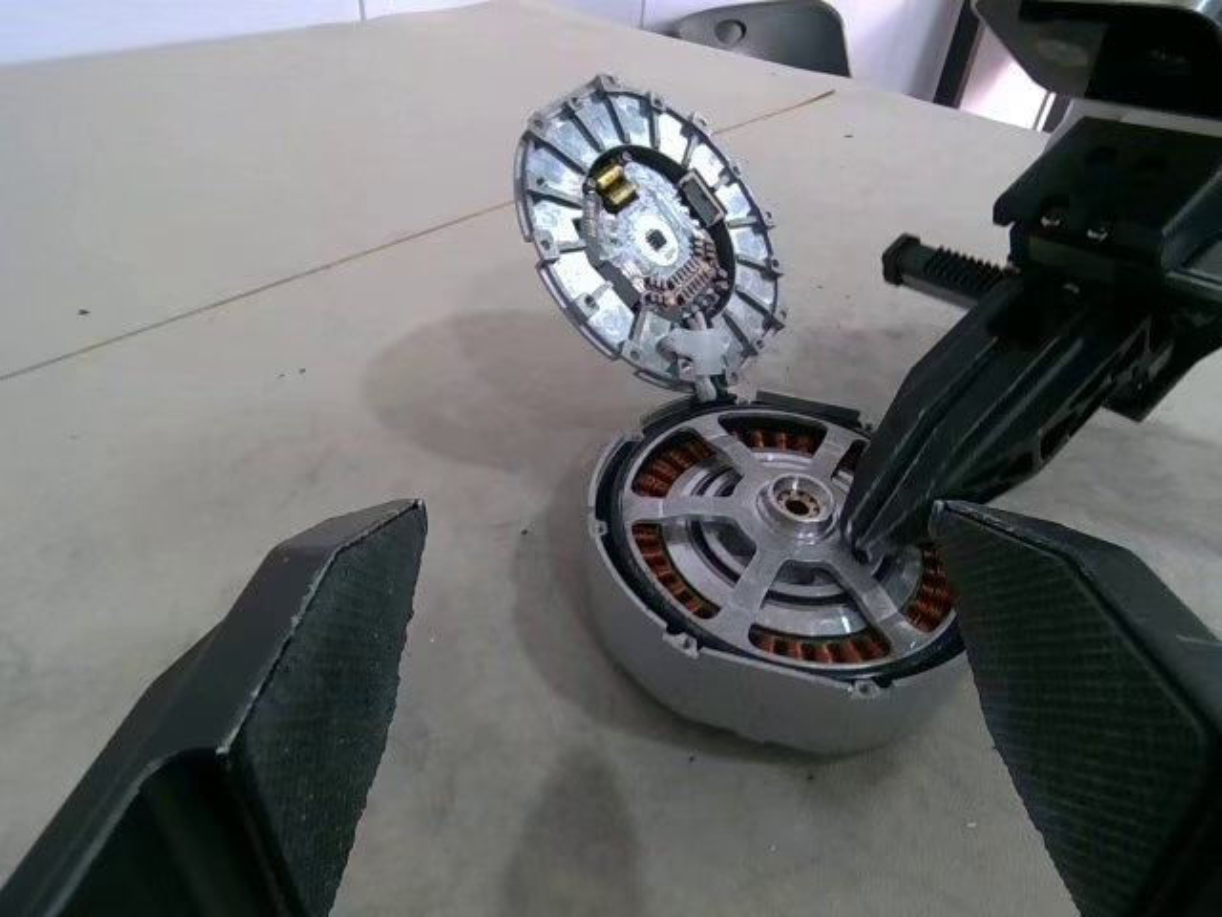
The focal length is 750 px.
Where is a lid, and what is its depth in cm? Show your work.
Position in the image: (646, 228)
Edge pixels: (562, 100), (740, 377)
Size in the image = sqrt((740 - 562)^2 + (377 - 100)^2) = 329 px
True size: about 8.5 cm
Depth = focal length * true size / size in the image = 750 * 8.5 / 329 = 19.4 cm
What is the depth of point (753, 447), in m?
0.192
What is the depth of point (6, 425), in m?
0.217
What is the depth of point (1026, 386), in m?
0.152
